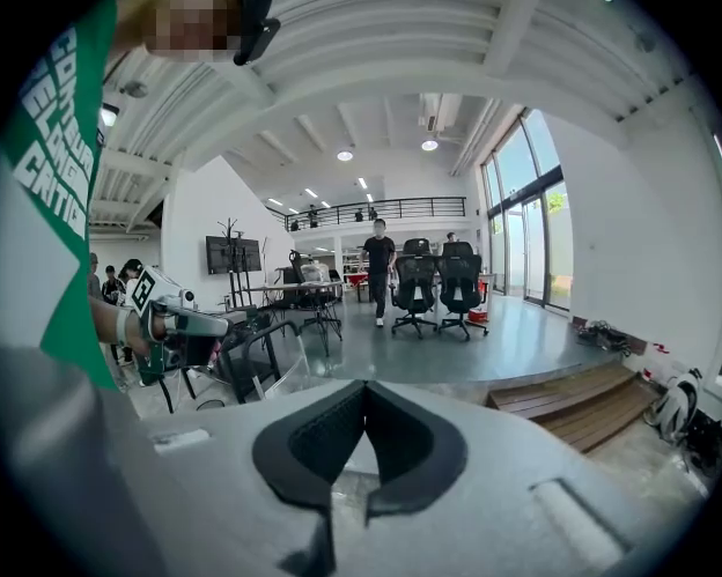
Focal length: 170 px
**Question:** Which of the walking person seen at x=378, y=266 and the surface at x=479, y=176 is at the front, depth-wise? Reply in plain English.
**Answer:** The walking person seen at x=378, y=266 is in front.

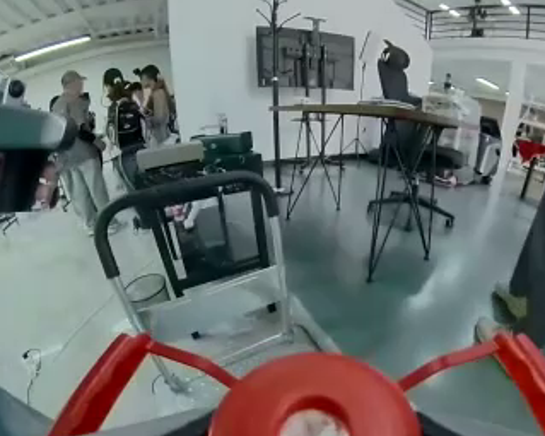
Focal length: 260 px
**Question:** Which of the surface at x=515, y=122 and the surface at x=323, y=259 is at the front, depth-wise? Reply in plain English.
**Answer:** The surface at x=323, y=259 is in front.

